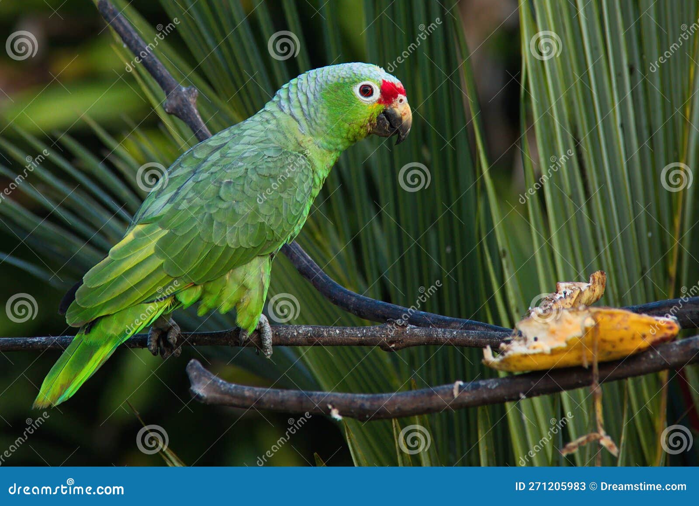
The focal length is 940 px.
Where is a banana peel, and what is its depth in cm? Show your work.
Pixel: (579, 339)
Endpoints: (483, 353), (677, 323)
Span in pixels = √((677 − 483)² + (353 − 323)²) = 196 px
Physical span ≈ 13.5 cm
Distance = focal length × physical span / span in pixels = 940 × 13.5 / 196 = 64.7 cm
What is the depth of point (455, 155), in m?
0.853
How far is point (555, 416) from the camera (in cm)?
77.6
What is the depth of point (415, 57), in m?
0.865
